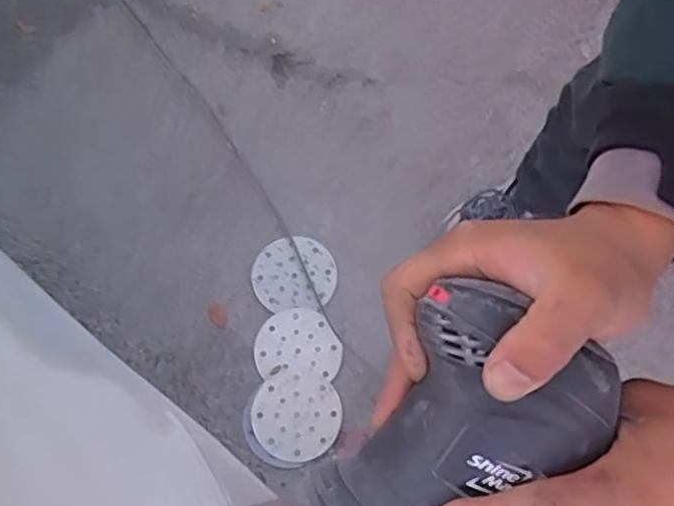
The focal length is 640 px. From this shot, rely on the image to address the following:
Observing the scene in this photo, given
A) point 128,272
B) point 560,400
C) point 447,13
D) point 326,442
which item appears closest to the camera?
point 560,400

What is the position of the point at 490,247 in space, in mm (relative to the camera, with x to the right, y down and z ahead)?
(71, -2, 307)

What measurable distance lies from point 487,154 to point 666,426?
945 mm

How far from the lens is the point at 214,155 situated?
3.943 ft

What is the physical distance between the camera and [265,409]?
3.383 feet

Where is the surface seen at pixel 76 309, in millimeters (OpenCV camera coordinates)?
(-458, 99, 1100)

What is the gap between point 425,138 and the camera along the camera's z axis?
4.020 feet

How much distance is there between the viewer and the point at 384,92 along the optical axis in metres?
1.26

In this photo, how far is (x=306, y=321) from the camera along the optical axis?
1.09 meters

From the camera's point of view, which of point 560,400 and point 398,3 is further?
point 398,3

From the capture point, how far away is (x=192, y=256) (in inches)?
44.73

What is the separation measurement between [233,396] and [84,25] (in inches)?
31.89

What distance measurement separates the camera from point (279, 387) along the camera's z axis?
41.10 inches

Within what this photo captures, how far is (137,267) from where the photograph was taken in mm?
1134

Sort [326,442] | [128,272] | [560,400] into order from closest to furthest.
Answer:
[560,400]
[326,442]
[128,272]

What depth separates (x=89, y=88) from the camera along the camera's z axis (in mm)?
1251

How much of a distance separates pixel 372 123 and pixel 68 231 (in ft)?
1.97

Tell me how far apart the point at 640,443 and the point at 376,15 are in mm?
1174

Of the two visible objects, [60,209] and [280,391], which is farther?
[60,209]

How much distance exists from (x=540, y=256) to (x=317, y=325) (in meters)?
0.81

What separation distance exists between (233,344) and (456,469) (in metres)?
0.82

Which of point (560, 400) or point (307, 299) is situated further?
point (307, 299)

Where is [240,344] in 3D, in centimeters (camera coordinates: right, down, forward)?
(-16.4, 15.4, 107.3)
